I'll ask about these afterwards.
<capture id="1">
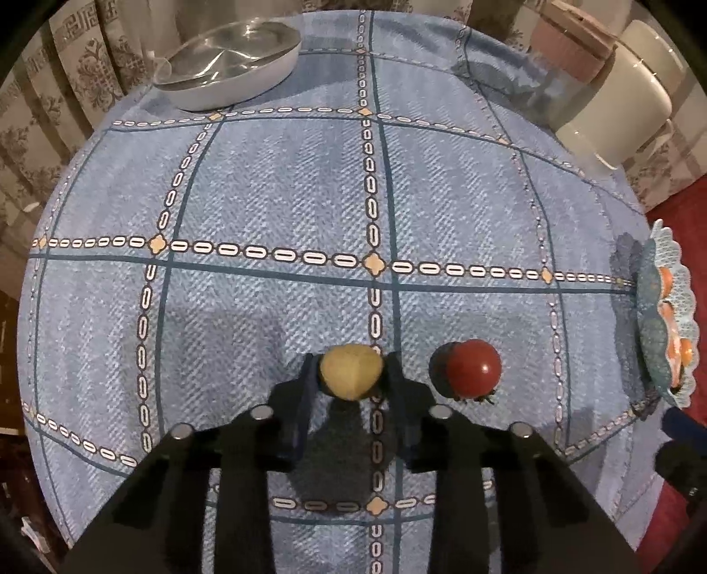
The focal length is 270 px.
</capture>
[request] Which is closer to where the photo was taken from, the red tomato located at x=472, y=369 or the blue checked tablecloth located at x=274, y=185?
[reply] The red tomato, it seems.
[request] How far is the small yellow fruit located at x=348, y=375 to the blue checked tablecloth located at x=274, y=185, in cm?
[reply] Roughly 11.6 cm.
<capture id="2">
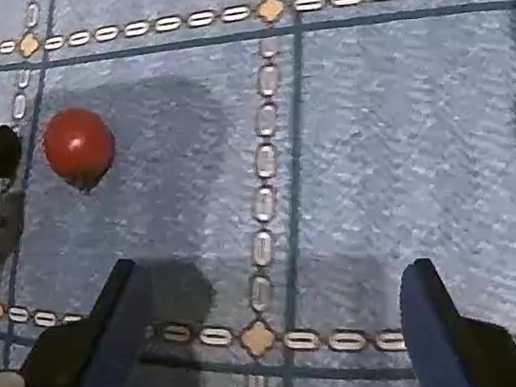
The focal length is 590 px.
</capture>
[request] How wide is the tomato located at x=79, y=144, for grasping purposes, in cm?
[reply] That'd be about 3.3 cm.
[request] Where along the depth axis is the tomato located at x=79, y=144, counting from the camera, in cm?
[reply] I'd say 22.5 cm.
